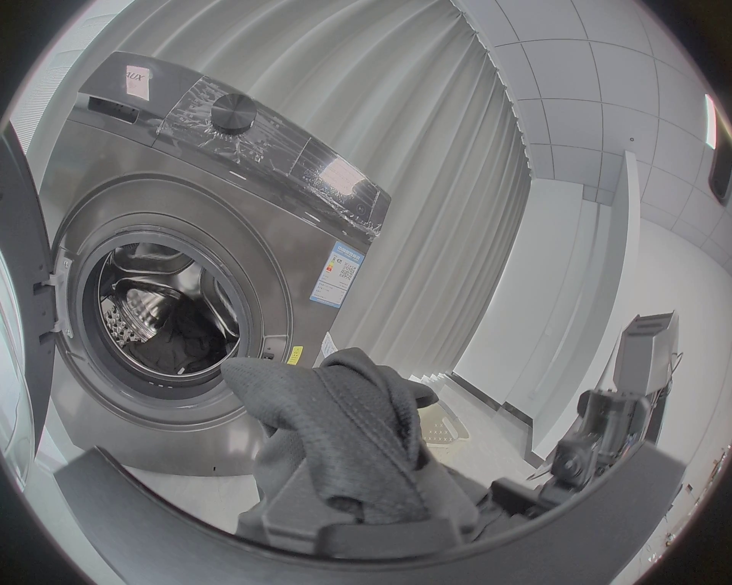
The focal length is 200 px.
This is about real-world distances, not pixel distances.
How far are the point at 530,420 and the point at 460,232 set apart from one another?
2205mm

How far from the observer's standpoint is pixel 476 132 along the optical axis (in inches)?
39.40

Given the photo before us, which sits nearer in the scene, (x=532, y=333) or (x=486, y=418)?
(x=486, y=418)

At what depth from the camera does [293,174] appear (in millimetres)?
239

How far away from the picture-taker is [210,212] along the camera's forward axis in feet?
0.69

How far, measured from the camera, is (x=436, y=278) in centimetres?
126.8

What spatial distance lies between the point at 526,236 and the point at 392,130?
7.325 feet

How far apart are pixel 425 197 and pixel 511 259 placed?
185.0cm

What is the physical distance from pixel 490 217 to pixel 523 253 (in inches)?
40.58

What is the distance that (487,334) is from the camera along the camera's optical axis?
2.09 metres

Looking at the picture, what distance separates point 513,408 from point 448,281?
179.5 cm

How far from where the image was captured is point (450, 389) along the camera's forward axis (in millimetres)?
1856

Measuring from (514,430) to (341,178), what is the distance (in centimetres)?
239.1

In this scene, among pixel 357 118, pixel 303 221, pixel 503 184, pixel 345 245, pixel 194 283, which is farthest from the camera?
pixel 503 184

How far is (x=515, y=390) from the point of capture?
1.74 m

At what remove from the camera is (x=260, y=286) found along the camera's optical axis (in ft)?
0.93

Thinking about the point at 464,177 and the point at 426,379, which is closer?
the point at 464,177

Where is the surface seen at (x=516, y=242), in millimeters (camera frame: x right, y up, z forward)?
(1876, 622, 2064)

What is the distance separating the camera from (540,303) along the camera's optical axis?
1.76 meters

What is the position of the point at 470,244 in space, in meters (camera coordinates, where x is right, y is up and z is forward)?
(0.794, 0.361, 1.374)

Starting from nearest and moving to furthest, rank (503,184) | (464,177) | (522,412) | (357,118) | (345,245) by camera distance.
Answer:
(345,245)
(357,118)
(464,177)
(503,184)
(522,412)

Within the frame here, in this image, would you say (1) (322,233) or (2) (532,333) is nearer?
(1) (322,233)

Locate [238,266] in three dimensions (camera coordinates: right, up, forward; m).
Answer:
(-0.185, 0.037, 0.257)
